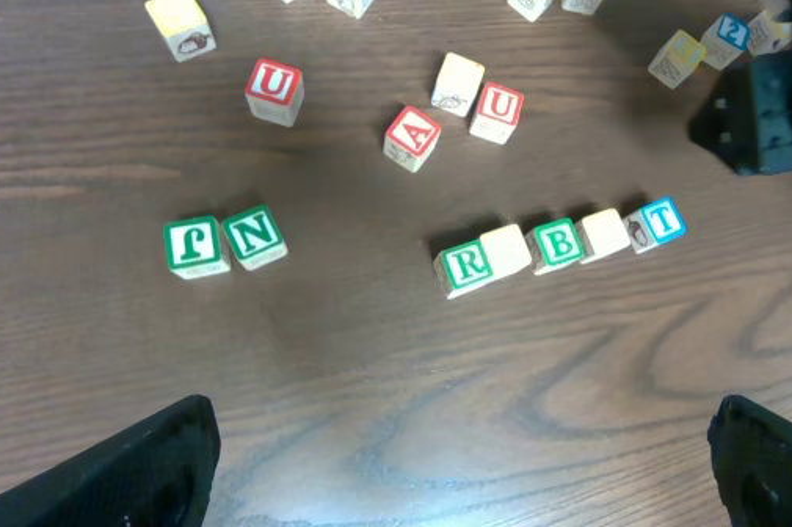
Operator: If the picture were mirrored vertically, on which side of the green-lettered block near (253,231) would the pale block near (461,72) show up, right or left?
Robot: right
Operator: Suppose a detector swapped the horizontal pixel positions of the pale block near (461,72) and the yellow block near (176,11), with x growing rightward. Would the x-value it gives the yellow block near (176,11) be too large or too small?
Robot: too large
Operator: In a y-up frame laid over the photo, is the y component of the offset vector from the green-lettered block near (253,231) toward the yellow block near (176,11) negative or positive?
Robot: positive
